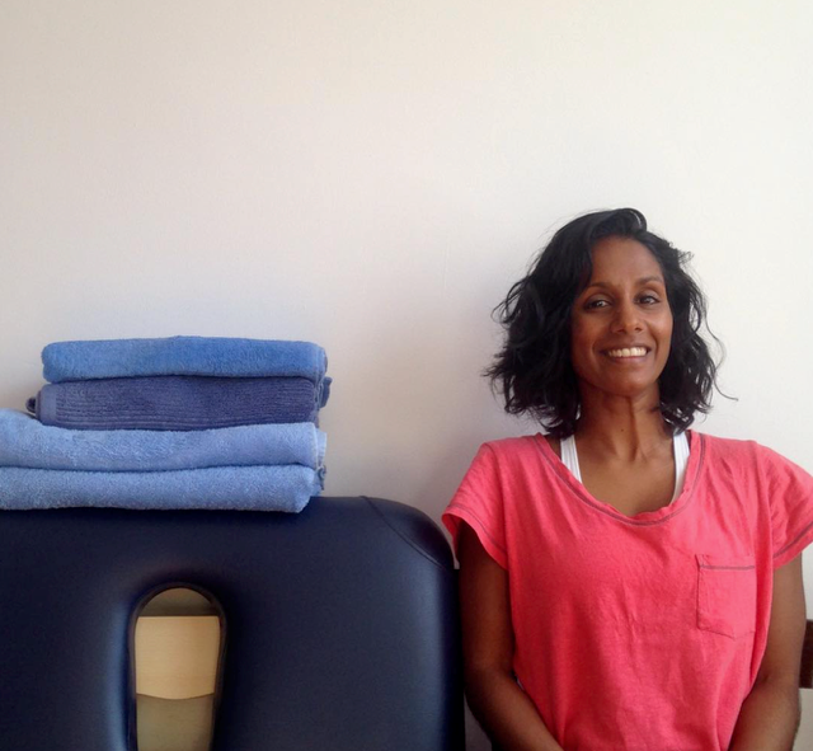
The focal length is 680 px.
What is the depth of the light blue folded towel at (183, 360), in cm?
86.4
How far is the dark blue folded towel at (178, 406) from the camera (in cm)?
86.4
